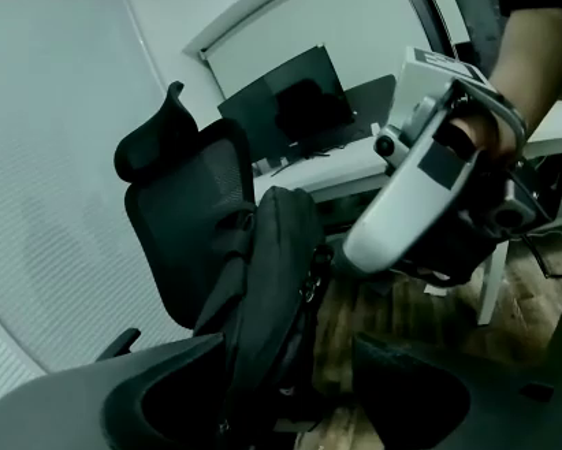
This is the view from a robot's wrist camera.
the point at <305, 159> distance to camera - 117cm
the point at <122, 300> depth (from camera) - 71cm
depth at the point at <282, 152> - 111cm
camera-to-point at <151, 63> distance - 98cm
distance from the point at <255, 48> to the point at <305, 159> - 87cm
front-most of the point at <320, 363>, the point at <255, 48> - the point at <320, 363>
